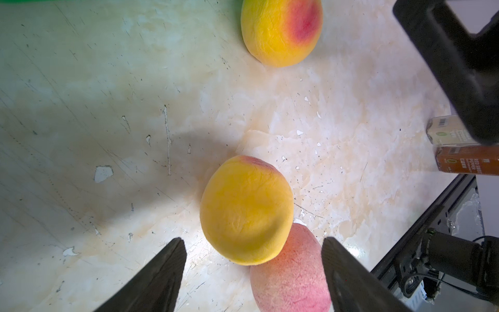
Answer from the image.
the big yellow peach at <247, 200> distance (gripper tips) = 1.0 in
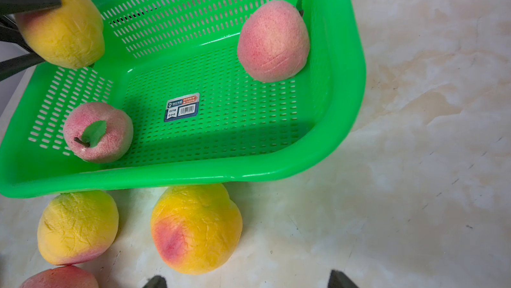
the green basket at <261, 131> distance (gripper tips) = 7.0 in
